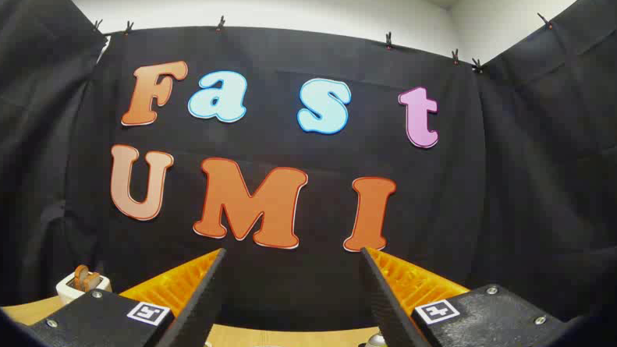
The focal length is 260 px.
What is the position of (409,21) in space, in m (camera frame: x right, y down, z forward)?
(0.844, -1.363, 1.585)

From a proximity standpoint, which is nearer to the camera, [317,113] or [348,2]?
[317,113]

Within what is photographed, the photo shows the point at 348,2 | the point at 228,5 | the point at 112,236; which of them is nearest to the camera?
the point at 112,236

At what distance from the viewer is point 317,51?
0.93 m

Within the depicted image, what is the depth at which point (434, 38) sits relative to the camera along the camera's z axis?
1596 millimetres

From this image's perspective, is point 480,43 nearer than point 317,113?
No

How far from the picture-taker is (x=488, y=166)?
0.89 metres

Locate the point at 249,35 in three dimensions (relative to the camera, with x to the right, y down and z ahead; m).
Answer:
(-0.254, -0.677, 0.929)

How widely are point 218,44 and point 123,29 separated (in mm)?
775

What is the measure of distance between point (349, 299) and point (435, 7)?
102.69 inches

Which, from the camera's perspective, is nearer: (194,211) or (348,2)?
(194,211)

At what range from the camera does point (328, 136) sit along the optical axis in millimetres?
870

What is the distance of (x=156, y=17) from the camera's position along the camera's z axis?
106.0cm

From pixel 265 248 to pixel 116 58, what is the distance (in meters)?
1.21

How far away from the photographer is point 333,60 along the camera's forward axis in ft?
3.03

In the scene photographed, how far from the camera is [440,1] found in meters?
1.63

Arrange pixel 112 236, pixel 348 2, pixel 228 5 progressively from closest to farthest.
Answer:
1. pixel 112 236
2. pixel 228 5
3. pixel 348 2

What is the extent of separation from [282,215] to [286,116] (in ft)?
1.28

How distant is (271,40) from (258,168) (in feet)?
2.04

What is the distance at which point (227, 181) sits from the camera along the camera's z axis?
0.83 metres

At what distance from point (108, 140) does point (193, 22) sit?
856 mm

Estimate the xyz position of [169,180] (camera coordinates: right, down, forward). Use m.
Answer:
(-0.493, 0.041, 0.820)

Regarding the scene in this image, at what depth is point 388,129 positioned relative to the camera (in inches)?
35.08
